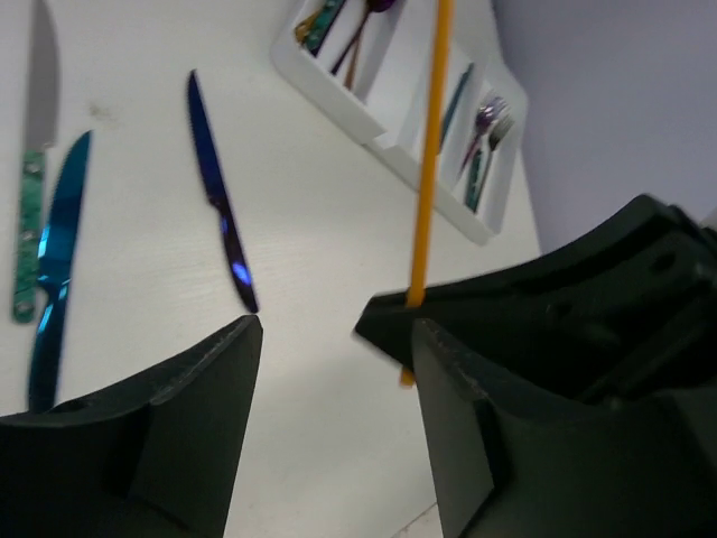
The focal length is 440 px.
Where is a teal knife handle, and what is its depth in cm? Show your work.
Location: (34, 159)
Opposite edges: (22, 322), (34, 151)
Apparent span = √((34 - 22)² + (322 - 151)²) = 171 px
Actual span ≈ 11.3 cm
Depth = focal length × actual span / apparent span = 440 × 11.3 / 171 = 29.1 cm
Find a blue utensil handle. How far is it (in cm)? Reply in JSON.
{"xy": [48, 339], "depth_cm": 28.6}
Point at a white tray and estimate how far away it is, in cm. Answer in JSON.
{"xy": [389, 92], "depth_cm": 51.9}
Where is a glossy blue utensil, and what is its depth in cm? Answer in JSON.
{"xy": [58, 240], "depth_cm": 29.3}
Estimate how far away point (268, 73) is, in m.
0.419
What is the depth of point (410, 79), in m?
0.548
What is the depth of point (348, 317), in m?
0.449
